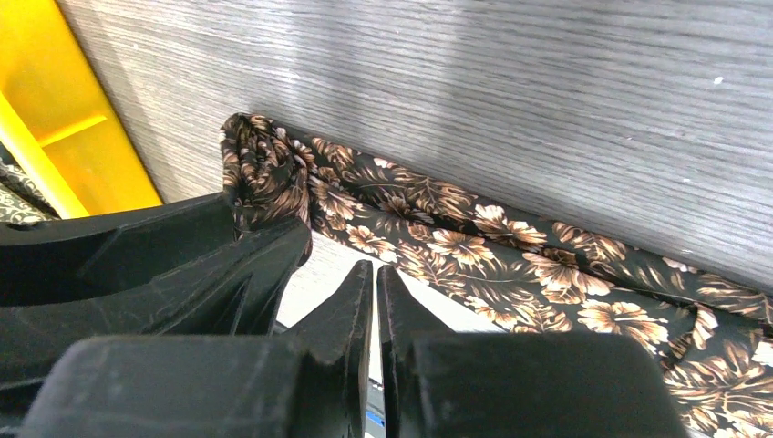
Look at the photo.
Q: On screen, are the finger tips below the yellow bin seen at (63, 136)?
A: yes
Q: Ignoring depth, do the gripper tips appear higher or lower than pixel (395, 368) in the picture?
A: higher
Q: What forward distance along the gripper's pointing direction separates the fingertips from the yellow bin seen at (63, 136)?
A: 10.4 centimetres
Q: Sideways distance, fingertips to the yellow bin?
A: 18.2 centimetres left
